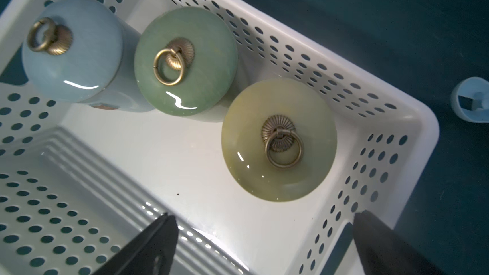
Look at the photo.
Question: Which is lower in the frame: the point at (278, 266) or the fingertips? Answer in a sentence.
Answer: The point at (278, 266) is lower in the frame.

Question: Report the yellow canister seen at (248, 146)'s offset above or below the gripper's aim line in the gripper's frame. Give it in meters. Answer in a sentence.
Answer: It's 0.016 meters up.

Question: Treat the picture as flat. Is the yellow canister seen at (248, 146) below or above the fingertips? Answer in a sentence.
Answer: In the picture, the yellow canister seen at (248, 146) is above the fingertips.

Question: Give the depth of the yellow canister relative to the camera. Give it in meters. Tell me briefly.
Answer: Maybe 0.129 meters.

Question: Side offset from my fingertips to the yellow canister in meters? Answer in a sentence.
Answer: I'd say 0.009 meters left.

